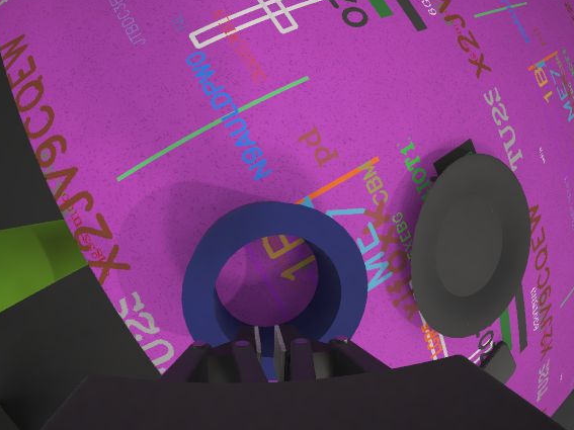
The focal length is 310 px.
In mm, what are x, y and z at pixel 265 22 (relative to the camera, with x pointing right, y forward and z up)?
(-12, 209, 149)

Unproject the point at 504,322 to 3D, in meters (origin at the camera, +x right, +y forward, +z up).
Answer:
(0.250, 0.280, -0.116)

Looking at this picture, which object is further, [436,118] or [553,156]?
[553,156]

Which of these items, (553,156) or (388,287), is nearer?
(388,287)

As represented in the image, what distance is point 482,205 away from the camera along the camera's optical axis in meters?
0.254

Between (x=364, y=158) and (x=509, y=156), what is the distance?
17.9cm

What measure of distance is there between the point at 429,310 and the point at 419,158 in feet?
0.409

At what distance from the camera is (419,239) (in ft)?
0.746

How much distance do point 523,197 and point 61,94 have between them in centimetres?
42.1

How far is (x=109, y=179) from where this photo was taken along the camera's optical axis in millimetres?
194

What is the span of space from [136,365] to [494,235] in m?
1.290

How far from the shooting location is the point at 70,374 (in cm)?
100.2

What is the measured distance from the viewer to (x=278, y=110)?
0.215m

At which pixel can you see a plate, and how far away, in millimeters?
[470, 246], 254 millimeters

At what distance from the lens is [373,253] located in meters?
0.237

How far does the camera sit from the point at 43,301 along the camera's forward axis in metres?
0.966

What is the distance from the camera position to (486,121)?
257 mm
